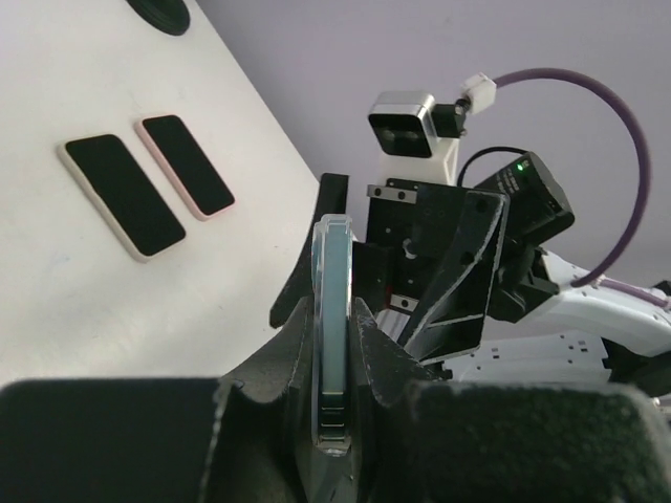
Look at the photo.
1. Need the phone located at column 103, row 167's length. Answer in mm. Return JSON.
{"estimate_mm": 147}
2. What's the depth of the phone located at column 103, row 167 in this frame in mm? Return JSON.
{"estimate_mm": 444}
